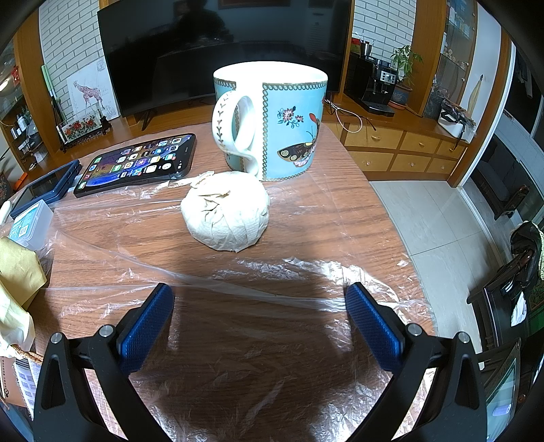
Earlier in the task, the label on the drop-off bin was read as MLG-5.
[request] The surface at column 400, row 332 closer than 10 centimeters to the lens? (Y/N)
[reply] Y
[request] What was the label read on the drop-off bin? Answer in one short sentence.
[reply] The label on the drop-off bin was MLG-5.
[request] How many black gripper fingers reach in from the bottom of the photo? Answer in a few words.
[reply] Two gripper fingers.
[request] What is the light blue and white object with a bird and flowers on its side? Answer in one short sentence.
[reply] It is a mug with a handle.
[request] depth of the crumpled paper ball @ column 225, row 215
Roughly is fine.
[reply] 11 centimeters
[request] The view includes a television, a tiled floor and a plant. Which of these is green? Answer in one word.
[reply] Plant
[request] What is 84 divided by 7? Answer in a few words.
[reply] It is 12.
